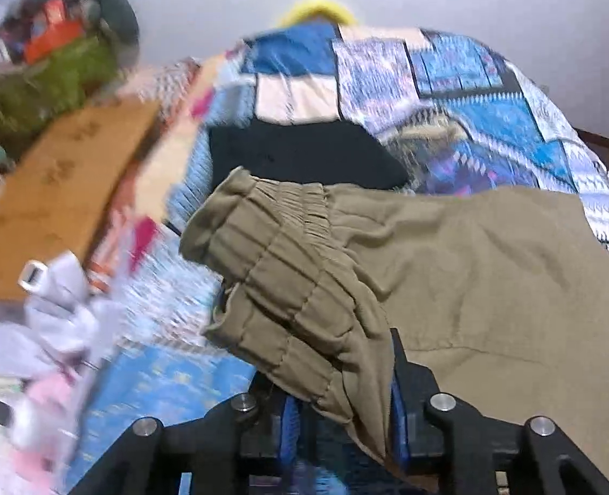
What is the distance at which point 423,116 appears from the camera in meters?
0.46

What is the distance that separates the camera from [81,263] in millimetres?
376

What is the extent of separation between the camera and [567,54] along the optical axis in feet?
3.73

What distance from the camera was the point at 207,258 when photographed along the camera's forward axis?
0.09 meters

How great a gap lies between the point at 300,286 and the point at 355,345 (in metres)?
0.02

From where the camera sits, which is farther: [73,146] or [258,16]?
[258,16]

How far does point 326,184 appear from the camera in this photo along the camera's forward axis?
414mm

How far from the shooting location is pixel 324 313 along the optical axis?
3.52 inches

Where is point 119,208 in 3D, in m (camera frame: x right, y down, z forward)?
(-0.302, -0.063, 0.476)

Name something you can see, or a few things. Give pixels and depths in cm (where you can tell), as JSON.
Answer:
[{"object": "wooden board", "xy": [57, 200]}, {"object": "gathered waistband", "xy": [289, 297], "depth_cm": 8.8}, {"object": "patchwork bed", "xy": [450, 87], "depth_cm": 58.2}, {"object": "black garment", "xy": [299, 152], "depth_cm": 47.0}]

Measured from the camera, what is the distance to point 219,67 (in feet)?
2.16

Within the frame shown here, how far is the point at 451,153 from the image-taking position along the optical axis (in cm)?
32.3

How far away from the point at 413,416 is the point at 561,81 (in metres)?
2.10

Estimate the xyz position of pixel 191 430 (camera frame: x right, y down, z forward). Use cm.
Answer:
(-3.0, 4.6, 7.2)

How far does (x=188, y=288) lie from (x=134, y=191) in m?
0.20

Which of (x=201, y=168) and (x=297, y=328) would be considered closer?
(x=297, y=328)

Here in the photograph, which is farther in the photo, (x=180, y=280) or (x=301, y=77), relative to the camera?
(x=301, y=77)

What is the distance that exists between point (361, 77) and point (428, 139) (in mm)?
275
